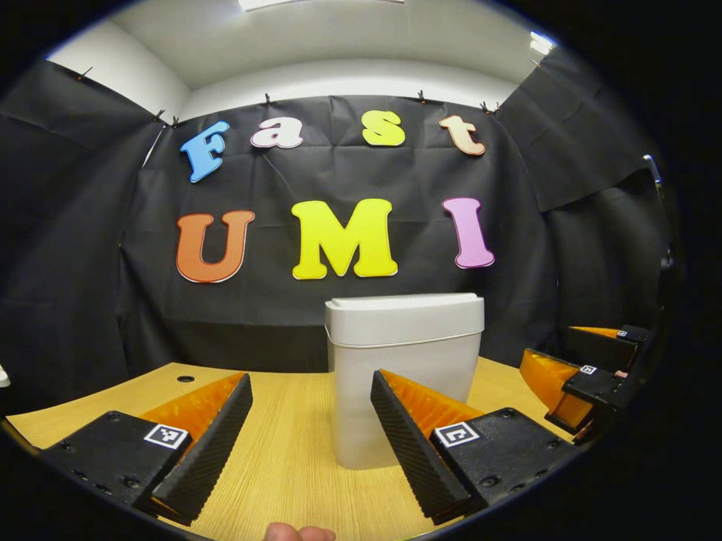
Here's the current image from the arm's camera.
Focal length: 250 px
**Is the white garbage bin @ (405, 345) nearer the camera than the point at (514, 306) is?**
yes

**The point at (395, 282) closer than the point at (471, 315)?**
no

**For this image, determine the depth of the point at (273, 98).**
I'd say 0.861 metres.

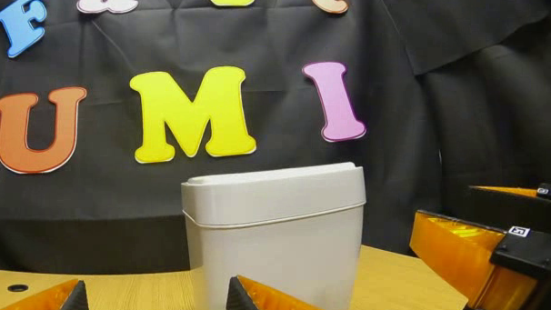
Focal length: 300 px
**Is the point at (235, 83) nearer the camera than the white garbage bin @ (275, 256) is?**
no

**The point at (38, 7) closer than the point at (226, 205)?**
no

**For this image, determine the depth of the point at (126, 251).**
I'd say 0.640 metres.

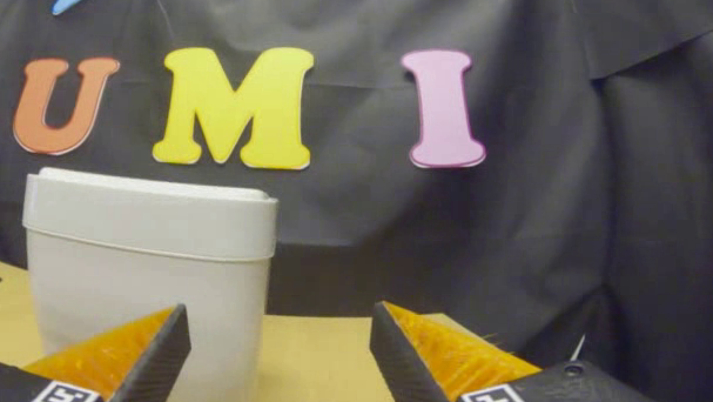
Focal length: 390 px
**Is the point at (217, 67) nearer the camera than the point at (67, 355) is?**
no

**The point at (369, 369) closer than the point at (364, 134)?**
yes

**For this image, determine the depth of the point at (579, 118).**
I'd say 0.812 metres.

